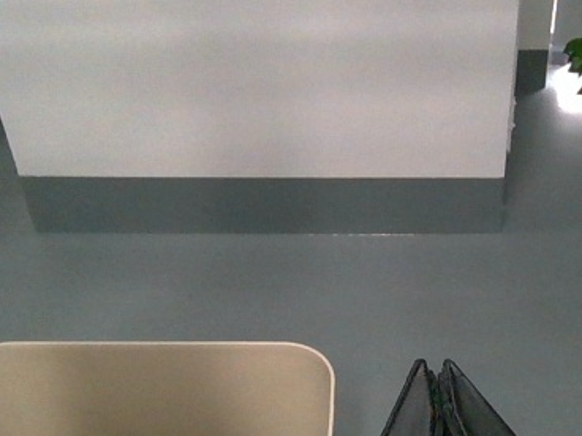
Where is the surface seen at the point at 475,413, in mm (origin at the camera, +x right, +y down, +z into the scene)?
(25, 26, 82)

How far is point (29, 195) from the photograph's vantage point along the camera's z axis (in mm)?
1259

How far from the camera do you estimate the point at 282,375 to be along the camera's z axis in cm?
60.1

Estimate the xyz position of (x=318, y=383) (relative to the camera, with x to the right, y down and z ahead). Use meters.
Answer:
(0.026, 0.153, 0.579)

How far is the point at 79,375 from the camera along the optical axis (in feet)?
2.062

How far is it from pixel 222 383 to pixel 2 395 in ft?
0.698

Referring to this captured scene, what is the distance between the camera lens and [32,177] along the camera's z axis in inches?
48.75

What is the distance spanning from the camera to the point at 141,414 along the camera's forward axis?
2.120 feet

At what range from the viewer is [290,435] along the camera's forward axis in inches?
25.08

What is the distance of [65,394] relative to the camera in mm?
641

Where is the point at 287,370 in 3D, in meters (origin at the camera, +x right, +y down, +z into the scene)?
(-0.003, 0.145, 0.597)

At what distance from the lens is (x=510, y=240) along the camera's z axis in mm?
1120

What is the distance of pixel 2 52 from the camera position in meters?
1.112
